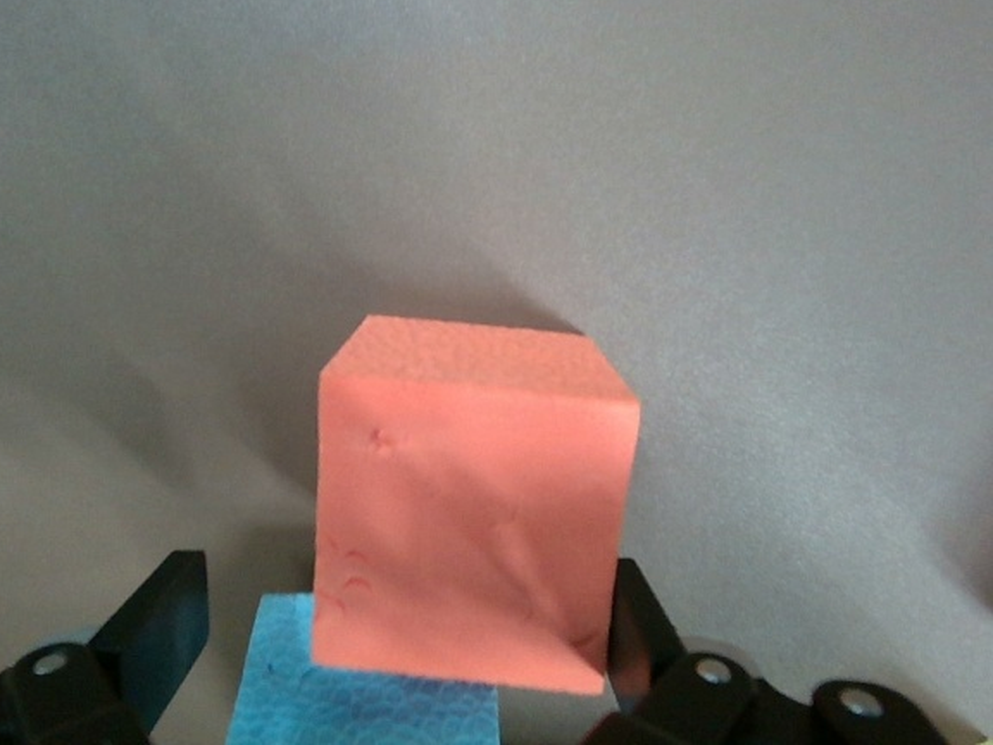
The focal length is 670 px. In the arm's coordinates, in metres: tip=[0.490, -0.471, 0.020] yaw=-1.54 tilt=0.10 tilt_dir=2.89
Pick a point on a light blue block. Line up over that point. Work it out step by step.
Light blue block: at (293, 701)
Where the gripper would land: (404, 591)
Offset right in the image ≈ -0.022 m
Offset up in the image ≈ -0.011 m
Image right, in the arm's axes = (cos(yaw), sin(yaw)) = (cos(-1.54), sin(-1.54)) = (0.031, -1.000)
Image up, in the arm's axes = (-sin(yaw), cos(yaw)) = (1.000, 0.031)
Move = offset right × image right + offset up × image up = -0.022 × (0.031, -1.000) + (-0.011) × (1.000, 0.031) = (-0.012, 0.022) m
New position = tip + move = (0.490, -0.471) + (-0.012, 0.022) = (0.478, -0.449) m
Length of the move = √((-0.012)² + 0.022²) = 0.025 m
Lined up to begin with (within 0.02 m)? 0.025 ≥ 0.02, so no
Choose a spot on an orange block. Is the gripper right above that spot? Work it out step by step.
Orange block: at (478, 444)
Where the gripper would land: (404, 591)
Offset right in the image ≈ 0.018 m
Offset up in the image ≈ 0.050 m
Image right, in the arm's axes = (cos(yaw), sin(yaw)) = (cos(-1.54), sin(-1.54)) = (0.031, -1.000)
Image up, in the arm's axes = (-sin(yaw), cos(yaw)) = (1.000, 0.031)
Move = offset right × image right + offset up × image up = 0.018 × (0.031, -1.000) + 0.050 × (1.000, 0.031) = (0.051, -0.016) m
New position = tip + move = (0.490, -0.471) + (0.051, -0.016) = (0.541, -0.487) m
Length of the move = √(0.051² + (-0.016)²) = 0.053 m
Lined up (within 0.02 m)? 0.053 ≥ 0.02, so no
